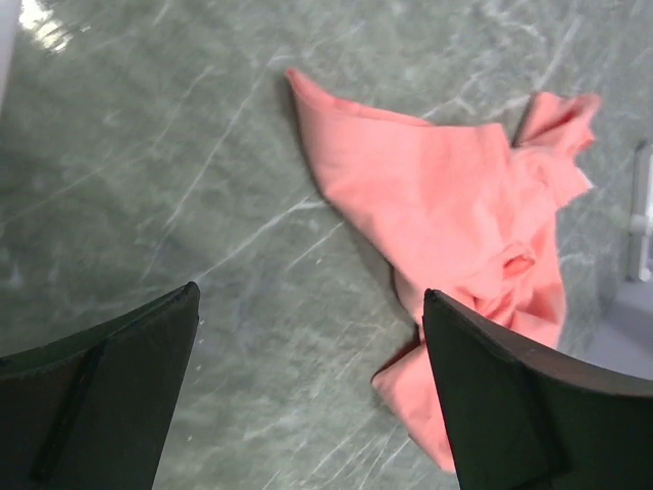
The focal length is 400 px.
Question: Estimate the distance from the camera to the spot at (378, 422).
A) 340 mm
B) 644 mm
Answer: A

Question: depth from camera for the spot at (345, 217)
A) 244 mm
B) 71 mm
C) 107 mm
D) 162 mm
Answer: A

Question: Say the depth of the spot at (484, 328).
A) 102 mm
B) 72 mm
C) 144 mm
Answer: A

Question: Work out how far the spot at (439, 189) is from the camera's viewpoint.
A) 463 mm
B) 852 mm
C) 252 mm
D) 1566 mm
Answer: C

Question: Figure out whether the spot at (361, 471) or the spot at (49, 271) is nearer the camera.
A) the spot at (361, 471)
B) the spot at (49, 271)
Answer: B

